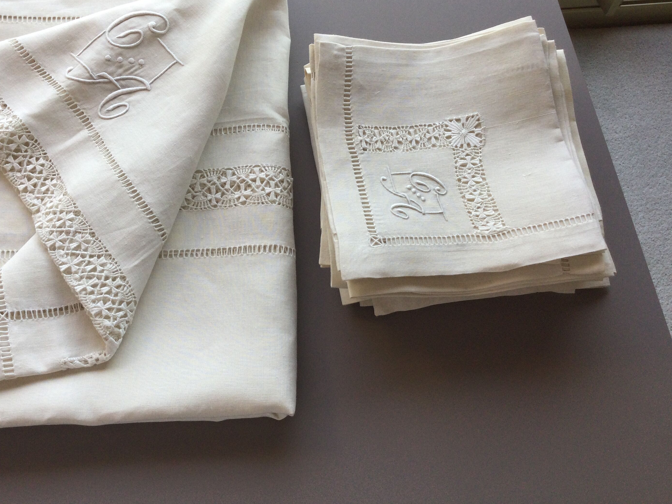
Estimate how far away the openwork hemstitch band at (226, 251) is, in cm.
60.5
